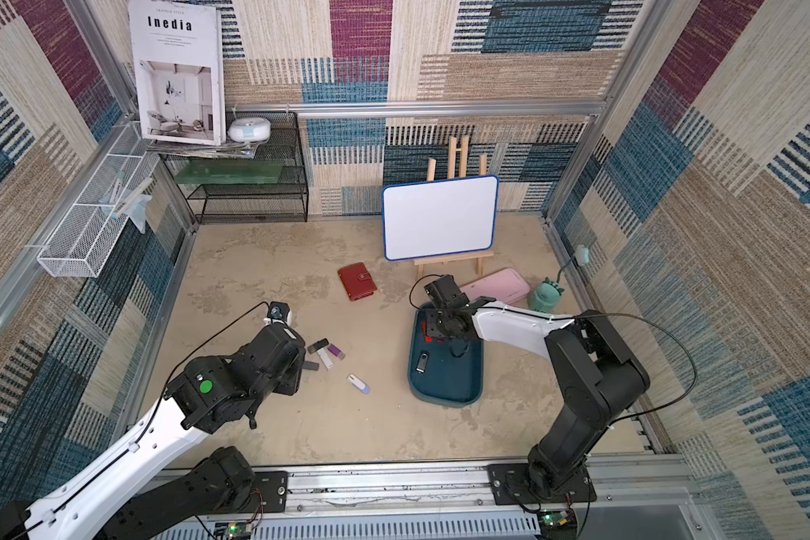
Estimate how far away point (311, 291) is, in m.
1.057
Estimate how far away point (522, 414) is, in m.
0.844
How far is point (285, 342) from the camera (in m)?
0.513
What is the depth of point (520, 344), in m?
0.603
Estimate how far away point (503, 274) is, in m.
1.058
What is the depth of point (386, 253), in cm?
100.9
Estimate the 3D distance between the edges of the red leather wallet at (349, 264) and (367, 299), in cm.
11.9
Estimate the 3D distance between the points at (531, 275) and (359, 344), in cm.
54.1
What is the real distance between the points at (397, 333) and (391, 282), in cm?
16.1
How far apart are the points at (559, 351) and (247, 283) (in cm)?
82.0
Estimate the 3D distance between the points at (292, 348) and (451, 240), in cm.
62.7
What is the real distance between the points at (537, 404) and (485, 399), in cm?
11.6
